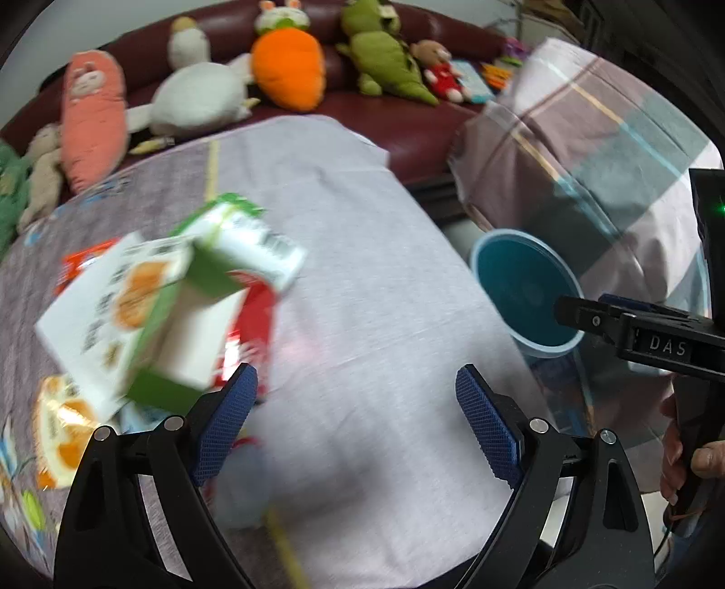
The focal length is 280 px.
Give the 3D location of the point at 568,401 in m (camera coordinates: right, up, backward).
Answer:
(0.469, -0.234, -0.443)

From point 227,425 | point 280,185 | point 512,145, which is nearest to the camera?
point 227,425

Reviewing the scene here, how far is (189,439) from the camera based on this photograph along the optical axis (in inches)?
2.44

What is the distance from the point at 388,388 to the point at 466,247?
91.7 cm

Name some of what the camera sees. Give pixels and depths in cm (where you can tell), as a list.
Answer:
- pale cloth [363, 281]: 27.0 cm
- green-and-white carton [150, 313]: 10.8 cm
- red can [254, 317]: 19.2 cm
- orange-printed wrapper [64, 431]
- green label [245, 240]: 20.8 cm

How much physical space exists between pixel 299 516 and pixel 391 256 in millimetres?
258

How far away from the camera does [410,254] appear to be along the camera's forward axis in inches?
11.62

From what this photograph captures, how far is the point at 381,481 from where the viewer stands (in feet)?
0.563

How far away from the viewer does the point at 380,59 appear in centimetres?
65.9

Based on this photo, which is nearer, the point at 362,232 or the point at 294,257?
the point at 294,257

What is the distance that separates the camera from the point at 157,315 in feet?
0.364

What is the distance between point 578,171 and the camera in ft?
1.103

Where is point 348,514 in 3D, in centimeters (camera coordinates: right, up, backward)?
(-0.5, -16.0, -15.6)

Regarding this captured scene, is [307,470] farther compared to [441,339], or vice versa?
[441,339]

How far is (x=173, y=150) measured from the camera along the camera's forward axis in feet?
1.362

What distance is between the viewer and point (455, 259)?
0.296 m

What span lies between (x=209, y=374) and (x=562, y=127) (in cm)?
63.5

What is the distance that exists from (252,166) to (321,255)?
21.7cm
